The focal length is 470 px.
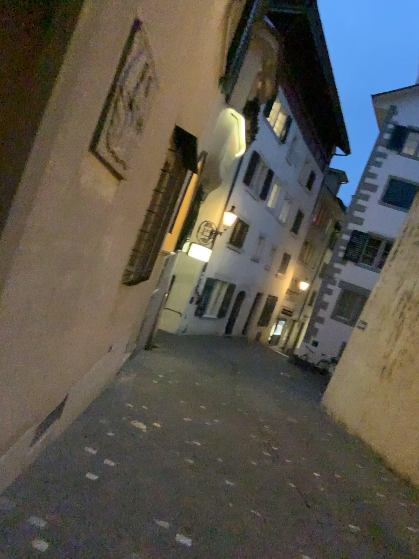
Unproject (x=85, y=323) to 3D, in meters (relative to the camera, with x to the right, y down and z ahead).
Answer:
(-0.90, 0.36, 3.38)

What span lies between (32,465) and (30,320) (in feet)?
4.85

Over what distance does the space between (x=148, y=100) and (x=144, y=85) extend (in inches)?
13.3

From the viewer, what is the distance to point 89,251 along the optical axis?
273cm

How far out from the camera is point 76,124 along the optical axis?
1771 mm

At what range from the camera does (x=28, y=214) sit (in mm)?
1581

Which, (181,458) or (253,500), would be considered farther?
(181,458)

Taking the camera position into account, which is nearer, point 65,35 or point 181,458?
point 65,35

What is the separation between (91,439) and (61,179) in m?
2.86

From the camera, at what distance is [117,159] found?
245 cm

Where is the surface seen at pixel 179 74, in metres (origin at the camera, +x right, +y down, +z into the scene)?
(-0.23, -1.51, 3.52)

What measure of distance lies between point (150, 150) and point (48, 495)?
2439 mm

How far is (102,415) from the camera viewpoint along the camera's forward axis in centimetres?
475

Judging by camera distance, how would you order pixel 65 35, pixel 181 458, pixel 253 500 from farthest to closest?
1. pixel 181 458
2. pixel 253 500
3. pixel 65 35

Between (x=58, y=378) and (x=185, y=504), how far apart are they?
135cm

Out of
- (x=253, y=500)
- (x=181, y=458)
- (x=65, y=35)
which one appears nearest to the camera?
(x=65, y=35)

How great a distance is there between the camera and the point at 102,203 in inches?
104

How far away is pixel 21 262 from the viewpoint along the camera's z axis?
1.69m

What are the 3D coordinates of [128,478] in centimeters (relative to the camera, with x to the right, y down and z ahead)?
(-61, 155, 353)

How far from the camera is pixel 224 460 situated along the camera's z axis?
4.93m

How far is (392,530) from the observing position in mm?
4543

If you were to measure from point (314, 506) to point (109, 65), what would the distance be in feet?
14.3
